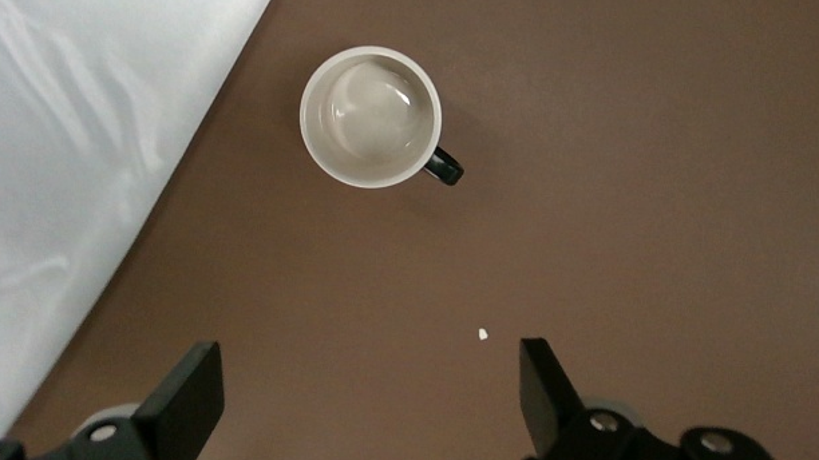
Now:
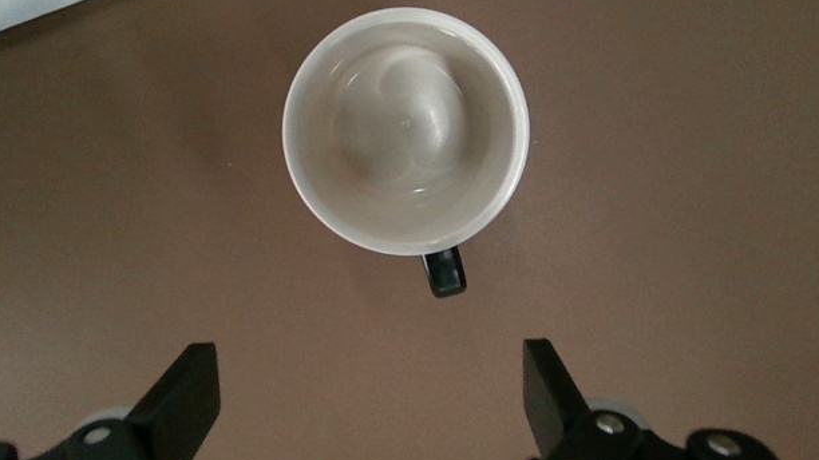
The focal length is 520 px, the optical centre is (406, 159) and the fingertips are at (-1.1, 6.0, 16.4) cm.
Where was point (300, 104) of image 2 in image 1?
[316, 144]
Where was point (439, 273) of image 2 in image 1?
[441, 171]
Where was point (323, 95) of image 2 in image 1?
[324, 130]
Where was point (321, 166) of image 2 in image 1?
[352, 166]
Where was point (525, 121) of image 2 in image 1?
[422, 72]
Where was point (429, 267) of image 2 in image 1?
[433, 172]
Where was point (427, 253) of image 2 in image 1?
[424, 164]
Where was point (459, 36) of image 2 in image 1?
[361, 54]
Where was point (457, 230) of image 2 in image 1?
[429, 144]
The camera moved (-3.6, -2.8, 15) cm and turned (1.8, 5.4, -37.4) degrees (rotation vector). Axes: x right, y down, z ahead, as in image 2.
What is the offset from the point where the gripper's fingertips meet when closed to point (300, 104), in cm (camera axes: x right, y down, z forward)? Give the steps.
Match in image 1: (316, 144)
Lens distortion: small, but the shift is too small to rely on once the turn is undone
Depth ≈ 20.8 cm
Right of the camera = (x - centre x) × depth / focal length = (300 - 406) × 20.8 / 520 = -4.2 cm
Down from the camera = (y - centre y) × depth / focal length = (104 - 159) × 20.8 / 520 = -2.2 cm
Offset = (right, down, depth) - fingertips = (-4.2, -2.2, 20.8) - (-1.1, 6.0, 16.4) = (-3.1, -8.2, 4.4) cm
Would closing now pinch that exact spot? no
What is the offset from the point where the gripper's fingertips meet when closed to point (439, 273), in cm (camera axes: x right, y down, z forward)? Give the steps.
Match in image 1: (441, 171)
Lens distortion: small
Corrected for the turn = (441, 171) rotated by (-1.8, -5.4, 37.4) degrees = (376, 190)
Parallax in y = 190 - 273 = -83 px
Pixels from centre = 190 - 159 = 31 px
Depth = (focal length × move down - pixels from centre × move ahead) / parallax = (520 × (-2.8) - 31 × 15) / (-83) = (-1456 - 465) / (-83) = -1921 / (-83) = 23.1 cm
Right of the camera = (x - centre x) × depth / focal length = (439 - 406) × 23.1 / 520 = 1.5 cm
Down from the camera = (y - centre y) × depth / focal length = (273 - 159) × 23.1 / 520 = 5.1 cm
Offset = (right, down, depth) - fingertips = (1.5, 5.1, 23.1) - (-1.1, 6.0, 16.4) = (2.6, -0.9, 6.7) cm
Would closing now pinch that exact spot? no
